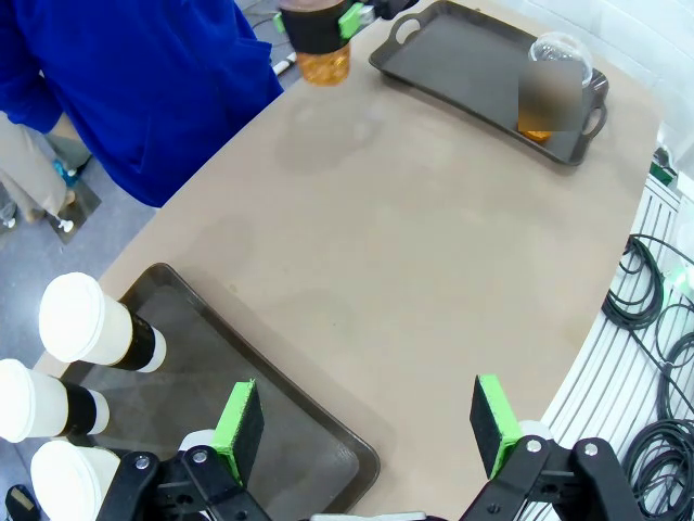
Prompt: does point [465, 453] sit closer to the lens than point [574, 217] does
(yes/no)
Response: Yes

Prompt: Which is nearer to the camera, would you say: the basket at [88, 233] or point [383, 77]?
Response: Basket not found

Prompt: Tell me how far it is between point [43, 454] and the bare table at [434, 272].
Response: 19.2 in

